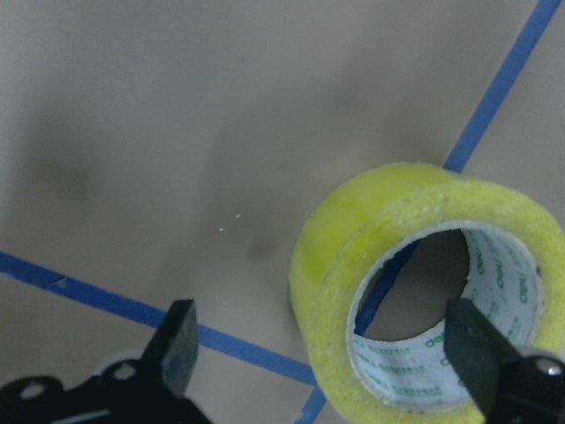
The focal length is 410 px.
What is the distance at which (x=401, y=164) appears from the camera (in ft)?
0.630

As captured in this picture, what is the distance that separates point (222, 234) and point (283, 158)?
0.045 meters

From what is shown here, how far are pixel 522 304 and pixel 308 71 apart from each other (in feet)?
0.440

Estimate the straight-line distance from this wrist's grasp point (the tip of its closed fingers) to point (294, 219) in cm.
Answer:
4.9

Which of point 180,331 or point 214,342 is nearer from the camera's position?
point 180,331

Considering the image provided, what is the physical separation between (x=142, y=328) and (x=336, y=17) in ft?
0.542

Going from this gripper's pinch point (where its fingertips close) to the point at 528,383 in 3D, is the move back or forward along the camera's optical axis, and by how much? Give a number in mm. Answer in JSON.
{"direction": "back", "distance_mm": 65}

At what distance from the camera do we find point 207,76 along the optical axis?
0.173m

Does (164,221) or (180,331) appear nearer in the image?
(180,331)

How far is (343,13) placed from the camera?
17.4cm

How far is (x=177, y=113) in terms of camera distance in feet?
0.572

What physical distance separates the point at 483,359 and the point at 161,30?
0.163m

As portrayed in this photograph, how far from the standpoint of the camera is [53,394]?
0.308 feet

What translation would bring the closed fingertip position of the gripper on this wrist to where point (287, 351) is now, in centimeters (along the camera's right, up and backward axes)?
(-1.3, -3.3, -5.0)

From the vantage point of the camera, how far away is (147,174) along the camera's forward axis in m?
0.179

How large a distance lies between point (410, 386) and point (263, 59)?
0.157m

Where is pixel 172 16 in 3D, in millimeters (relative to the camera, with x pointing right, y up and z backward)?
(-47, 78, -165)

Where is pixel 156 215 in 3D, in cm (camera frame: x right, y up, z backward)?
(-5.9, -0.2, -18.4)

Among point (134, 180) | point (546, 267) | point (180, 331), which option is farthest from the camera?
point (134, 180)

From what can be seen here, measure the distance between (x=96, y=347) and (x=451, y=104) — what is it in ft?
0.659

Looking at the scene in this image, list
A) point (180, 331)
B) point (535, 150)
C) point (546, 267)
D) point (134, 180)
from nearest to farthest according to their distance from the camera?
point (180, 331), point (546, 267), point (134, 180), point (535, 150)

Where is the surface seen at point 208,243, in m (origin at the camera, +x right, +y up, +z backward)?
(-0.037, -0.015, -0.190)

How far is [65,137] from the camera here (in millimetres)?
171

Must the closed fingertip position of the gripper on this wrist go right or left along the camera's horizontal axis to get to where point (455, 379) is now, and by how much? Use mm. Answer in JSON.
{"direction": "right", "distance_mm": 64}

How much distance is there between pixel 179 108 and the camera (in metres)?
0.174

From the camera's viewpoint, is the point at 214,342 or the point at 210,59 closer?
the point at 210,59

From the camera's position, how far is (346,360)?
0.158 m
